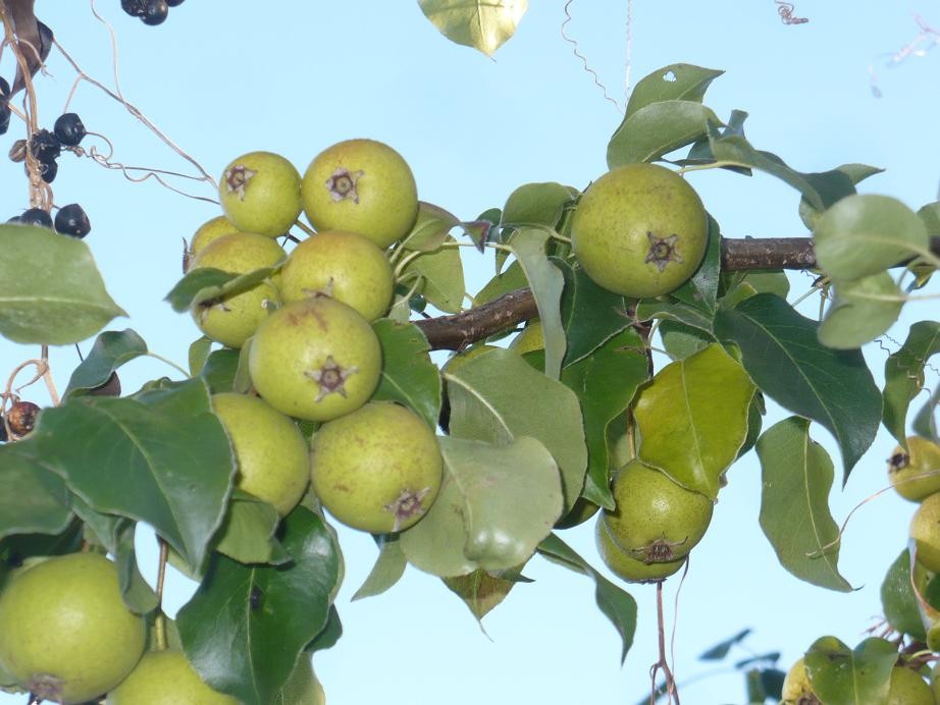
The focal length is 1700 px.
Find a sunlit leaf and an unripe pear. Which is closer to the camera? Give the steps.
Sunlit leaf: pixel (804, 371), depth ≈ 57.4 cm
Unripe pear: pixel (315, 359), depth ≈ 49.5 cm
Compare the depths: 49.5 < 57.4
Closer to the camera: unripe pear
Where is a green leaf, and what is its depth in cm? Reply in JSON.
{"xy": [145, 461], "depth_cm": 46.3}
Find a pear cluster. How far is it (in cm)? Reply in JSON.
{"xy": [315, 332], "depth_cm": 49.8}
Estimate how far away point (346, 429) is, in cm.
51.2
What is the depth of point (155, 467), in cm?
46.2
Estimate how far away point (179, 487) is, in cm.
45.9
